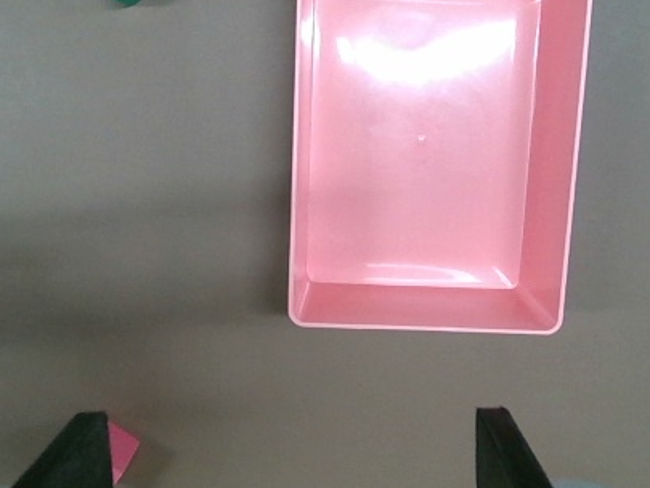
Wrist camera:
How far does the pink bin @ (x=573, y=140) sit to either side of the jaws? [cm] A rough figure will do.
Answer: 22cm to the right
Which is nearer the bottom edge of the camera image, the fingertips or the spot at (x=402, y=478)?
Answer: the spot at (x=402, y=478)
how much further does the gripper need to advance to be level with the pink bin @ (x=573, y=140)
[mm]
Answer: about 370mm
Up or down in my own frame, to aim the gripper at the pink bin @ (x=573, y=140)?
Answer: up
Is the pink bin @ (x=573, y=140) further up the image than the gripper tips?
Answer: yes
